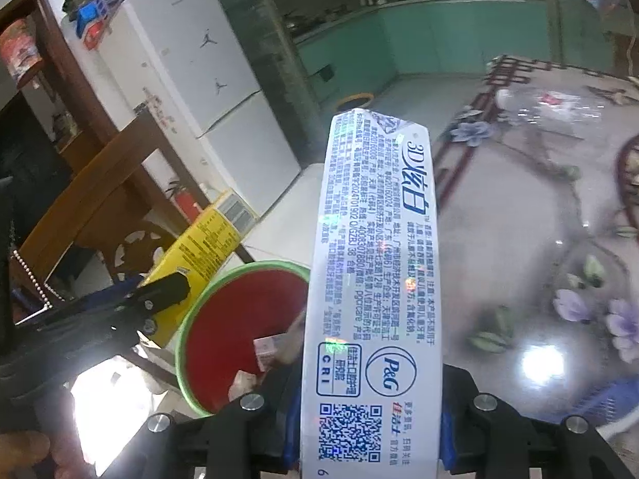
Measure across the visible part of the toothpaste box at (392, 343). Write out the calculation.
True size ≈ 3.8 cm
Edge pixels: (304, 342), (441, 344)
Size in the image = sqrt((441 - 304)^2 + (344 - 342)^2) = 137 px
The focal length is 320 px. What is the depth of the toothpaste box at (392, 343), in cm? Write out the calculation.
Depth = focal length * true size / size in the image = 320 * 3.8 / 137 = 8.9 cm
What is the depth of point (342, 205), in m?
0.095
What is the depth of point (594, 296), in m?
0.205
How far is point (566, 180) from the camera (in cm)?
28.7
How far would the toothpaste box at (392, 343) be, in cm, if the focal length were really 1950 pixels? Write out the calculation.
Depth = focal length * true size / size in the image = 1950 * 3.8 / 137 = 54.1 cm
